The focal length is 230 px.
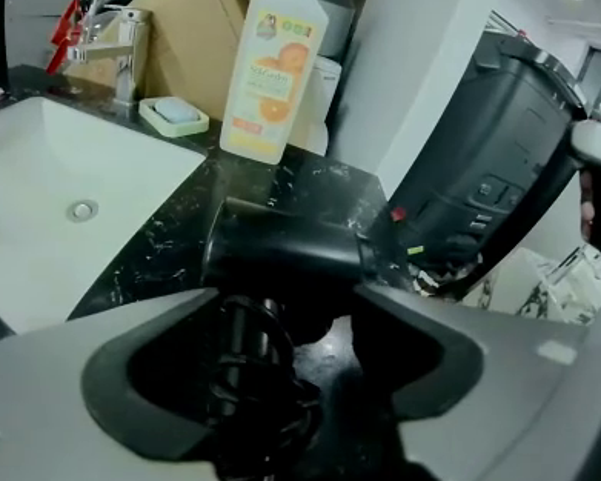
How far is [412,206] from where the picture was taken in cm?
85.8

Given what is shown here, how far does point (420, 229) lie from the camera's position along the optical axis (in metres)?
0.870

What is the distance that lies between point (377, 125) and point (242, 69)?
0.650 meters

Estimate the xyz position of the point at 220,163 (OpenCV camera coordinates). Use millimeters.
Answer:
(-111, -102, 294)

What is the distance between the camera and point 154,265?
0.576 feet

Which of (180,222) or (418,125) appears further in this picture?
(418,125)

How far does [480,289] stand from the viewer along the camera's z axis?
0.677 metres

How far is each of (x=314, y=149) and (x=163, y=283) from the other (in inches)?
23.66

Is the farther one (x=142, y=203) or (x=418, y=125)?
(x=418, y=125)

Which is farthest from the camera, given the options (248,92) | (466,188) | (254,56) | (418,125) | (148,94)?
(466,188)

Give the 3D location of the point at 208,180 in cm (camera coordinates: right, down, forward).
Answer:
(-11.4, -7.0, 26.5)

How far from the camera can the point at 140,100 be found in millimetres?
301

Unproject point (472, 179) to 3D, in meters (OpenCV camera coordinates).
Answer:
(0.601, -0.182, 0.686)

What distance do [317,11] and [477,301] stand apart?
88.0 cm

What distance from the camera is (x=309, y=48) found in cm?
20.7

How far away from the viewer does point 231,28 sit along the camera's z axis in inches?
9.33

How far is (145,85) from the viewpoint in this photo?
32.3 centimetres

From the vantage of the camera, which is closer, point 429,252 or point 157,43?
point 157,43

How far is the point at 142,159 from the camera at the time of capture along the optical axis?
262 mm

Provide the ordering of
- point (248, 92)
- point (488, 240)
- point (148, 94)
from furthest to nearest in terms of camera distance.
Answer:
point (488, 240) > point (148, 94) > point (248, 92)

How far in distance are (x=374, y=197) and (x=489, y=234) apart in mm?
872

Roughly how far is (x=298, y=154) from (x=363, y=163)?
488 mm

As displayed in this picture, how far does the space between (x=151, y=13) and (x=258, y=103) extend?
27.9 centimetres
